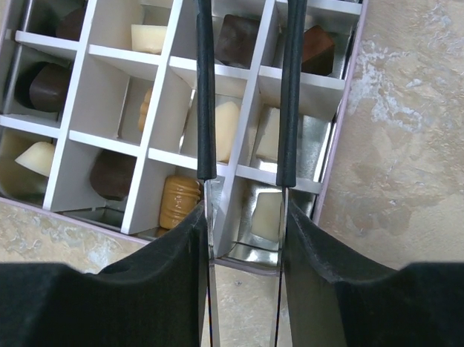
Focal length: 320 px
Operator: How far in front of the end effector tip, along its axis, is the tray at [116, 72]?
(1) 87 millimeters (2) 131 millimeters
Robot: 1
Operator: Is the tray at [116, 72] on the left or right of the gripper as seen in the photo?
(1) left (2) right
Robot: 1
